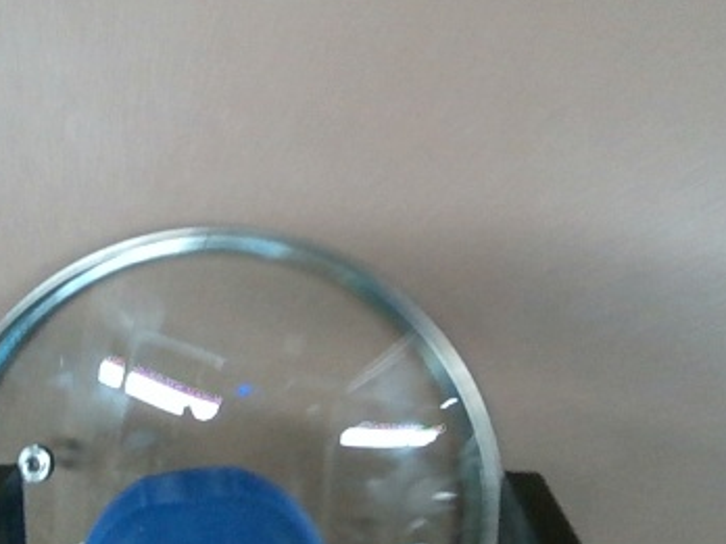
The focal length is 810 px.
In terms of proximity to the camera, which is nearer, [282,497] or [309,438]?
[282,497]

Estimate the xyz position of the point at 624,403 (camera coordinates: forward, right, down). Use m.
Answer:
(0.270, 0.084, 0.042)

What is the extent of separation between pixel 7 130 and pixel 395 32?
12.5 cm

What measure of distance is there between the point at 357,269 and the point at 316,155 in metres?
0.04

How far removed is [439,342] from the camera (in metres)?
0.26

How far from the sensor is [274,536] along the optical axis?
211 millimetres

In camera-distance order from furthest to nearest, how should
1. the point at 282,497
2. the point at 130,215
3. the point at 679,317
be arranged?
the point at 679,317 → the point at 130,215 → the point at 282,497

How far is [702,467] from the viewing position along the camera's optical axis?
275mm

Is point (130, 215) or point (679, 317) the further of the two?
point (679, 317)

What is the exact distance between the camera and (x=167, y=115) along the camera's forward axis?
0.25m

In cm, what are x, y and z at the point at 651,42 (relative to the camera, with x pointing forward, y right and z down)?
(25.9, 9.2, -7.4)

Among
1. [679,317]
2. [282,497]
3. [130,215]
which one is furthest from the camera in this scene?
[679,317]

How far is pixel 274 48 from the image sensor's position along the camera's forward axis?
24.8cm

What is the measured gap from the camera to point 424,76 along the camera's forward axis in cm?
25.3

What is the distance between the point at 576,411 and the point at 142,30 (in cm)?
18.4

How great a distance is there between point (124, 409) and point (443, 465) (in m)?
0.10

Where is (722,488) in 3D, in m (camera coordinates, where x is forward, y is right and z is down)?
(0.276, 0.117, 0.070)

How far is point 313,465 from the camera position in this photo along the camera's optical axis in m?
0.26

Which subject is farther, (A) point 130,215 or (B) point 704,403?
(B) point 704,403

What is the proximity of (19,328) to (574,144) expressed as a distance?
0.605 ft

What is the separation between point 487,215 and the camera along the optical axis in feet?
0.85

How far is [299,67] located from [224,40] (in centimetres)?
2.5

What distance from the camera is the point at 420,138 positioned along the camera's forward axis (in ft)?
0.84
